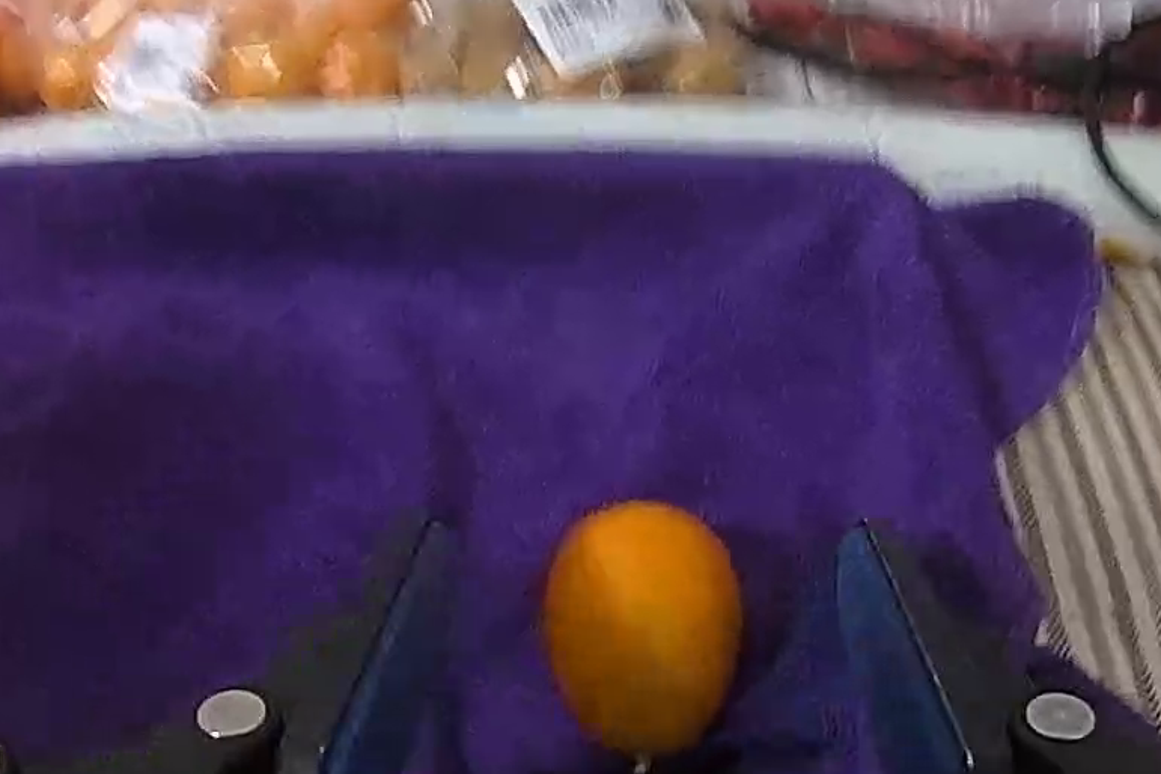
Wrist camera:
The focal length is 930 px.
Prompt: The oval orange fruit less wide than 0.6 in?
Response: no

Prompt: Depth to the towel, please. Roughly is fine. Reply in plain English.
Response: The distance between the lens and the towel is 8 in.

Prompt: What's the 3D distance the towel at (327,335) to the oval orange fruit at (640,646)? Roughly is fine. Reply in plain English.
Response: The segment joining the towel and the oval orange fruit has a length of 5 in.

